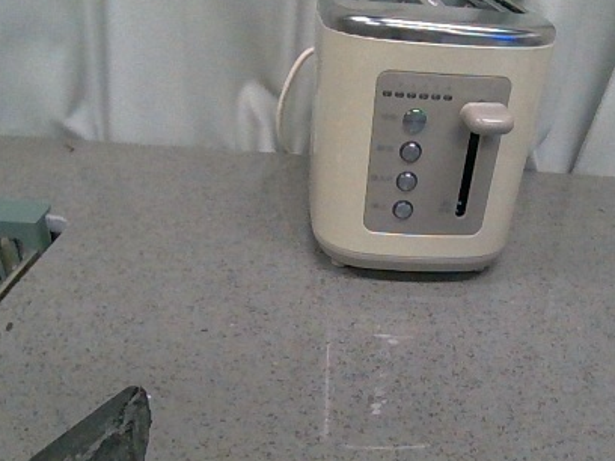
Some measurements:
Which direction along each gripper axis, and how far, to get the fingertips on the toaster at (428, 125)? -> It's 4.9 cm right, 3.0 cm down and 30.9 cm forward.
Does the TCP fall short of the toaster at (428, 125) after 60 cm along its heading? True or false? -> false
